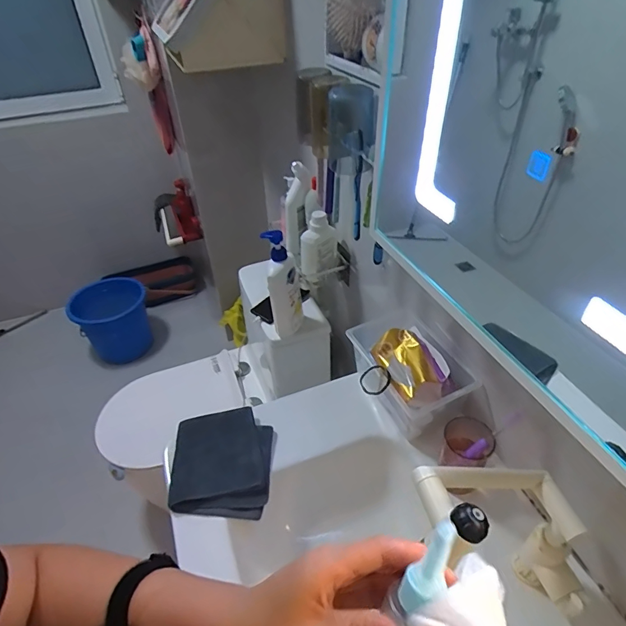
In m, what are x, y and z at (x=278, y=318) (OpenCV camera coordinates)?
(-0.083, 0.013, 1.022)

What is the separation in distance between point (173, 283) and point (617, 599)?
83.62 inches

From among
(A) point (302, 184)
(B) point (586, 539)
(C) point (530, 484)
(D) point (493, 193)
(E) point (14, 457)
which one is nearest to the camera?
(C) point (530, 484)

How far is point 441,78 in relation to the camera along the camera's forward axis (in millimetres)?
386

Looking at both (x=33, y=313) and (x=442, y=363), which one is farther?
(x=33, y=313)

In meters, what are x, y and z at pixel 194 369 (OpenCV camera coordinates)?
(-0.390, 0.188, 1.396)

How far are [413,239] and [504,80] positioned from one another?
1.02m

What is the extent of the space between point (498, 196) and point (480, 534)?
2.48 m

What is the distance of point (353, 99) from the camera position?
611mm

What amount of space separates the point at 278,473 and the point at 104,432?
0.76m

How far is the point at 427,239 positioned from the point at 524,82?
101.1 centimetres

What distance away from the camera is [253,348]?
1486 millimetres

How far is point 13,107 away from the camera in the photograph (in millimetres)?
1627

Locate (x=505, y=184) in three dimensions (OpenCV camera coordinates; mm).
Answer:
(1117, -743, 2452)

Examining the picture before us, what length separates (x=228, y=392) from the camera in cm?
135.2

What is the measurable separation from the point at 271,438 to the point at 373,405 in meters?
0.19

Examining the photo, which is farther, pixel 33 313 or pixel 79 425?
pixel 33 313

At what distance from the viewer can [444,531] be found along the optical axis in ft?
0.74

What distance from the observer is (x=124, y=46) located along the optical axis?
1702mm

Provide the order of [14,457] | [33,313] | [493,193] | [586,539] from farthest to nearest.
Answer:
[493,193] > [33,313] > [14,457] > [586,539]

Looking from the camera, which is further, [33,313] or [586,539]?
[33,313]

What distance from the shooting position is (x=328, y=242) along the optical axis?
1.01 metres

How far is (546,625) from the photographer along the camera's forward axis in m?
0.52
